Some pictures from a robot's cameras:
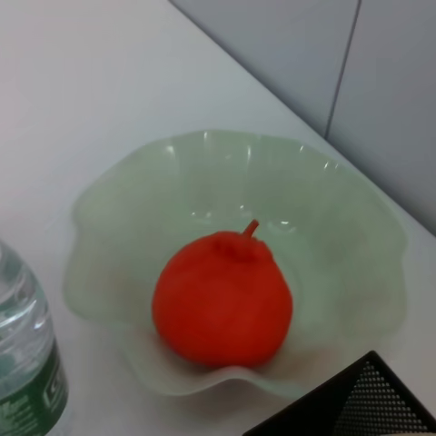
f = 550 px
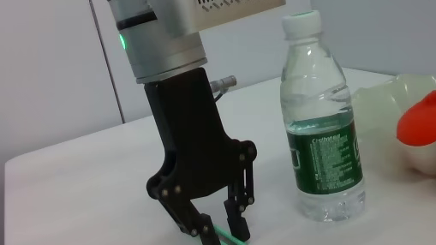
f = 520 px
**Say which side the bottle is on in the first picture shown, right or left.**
left

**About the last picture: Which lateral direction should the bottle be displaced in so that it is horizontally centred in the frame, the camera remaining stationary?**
left

